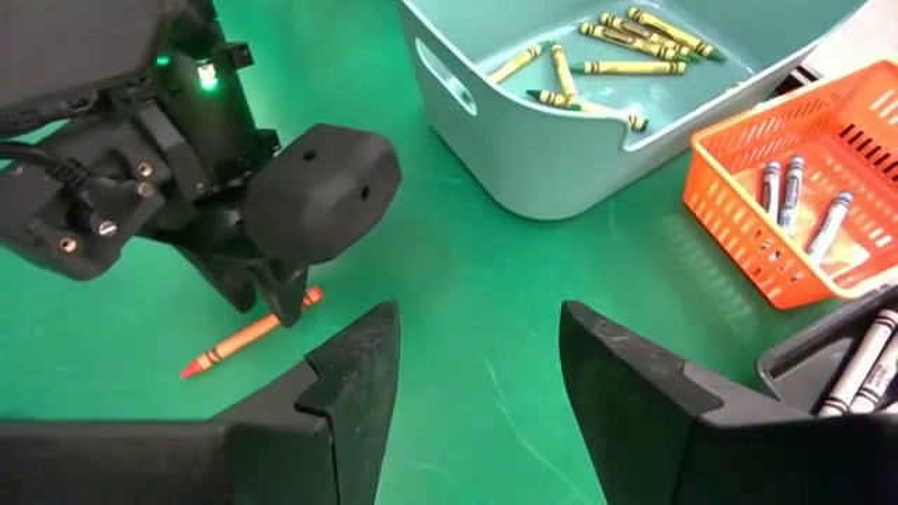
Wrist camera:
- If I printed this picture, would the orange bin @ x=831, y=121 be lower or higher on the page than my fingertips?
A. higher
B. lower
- A
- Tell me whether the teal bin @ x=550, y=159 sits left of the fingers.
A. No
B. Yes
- A
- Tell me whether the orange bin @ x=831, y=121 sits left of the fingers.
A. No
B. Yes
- A
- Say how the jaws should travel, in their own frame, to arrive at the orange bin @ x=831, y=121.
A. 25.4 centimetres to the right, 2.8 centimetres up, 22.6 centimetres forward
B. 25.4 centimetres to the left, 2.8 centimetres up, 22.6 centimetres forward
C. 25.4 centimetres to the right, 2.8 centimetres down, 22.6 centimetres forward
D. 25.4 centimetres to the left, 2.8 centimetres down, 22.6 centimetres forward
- A
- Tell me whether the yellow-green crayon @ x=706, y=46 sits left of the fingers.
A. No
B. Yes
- A
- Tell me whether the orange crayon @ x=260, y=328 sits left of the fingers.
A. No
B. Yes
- B
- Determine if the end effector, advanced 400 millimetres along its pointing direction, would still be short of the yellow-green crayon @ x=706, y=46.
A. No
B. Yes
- A
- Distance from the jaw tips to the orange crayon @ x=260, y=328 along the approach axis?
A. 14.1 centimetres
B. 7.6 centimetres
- A
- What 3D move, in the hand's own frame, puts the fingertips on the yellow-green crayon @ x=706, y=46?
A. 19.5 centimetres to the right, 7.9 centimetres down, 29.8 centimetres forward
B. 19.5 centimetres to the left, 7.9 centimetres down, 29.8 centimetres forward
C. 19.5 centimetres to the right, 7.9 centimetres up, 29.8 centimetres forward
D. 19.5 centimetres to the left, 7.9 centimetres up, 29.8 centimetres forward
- C
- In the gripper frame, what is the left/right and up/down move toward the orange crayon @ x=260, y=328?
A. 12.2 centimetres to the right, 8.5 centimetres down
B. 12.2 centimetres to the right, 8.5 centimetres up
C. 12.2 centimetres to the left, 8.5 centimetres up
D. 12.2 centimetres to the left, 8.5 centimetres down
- D
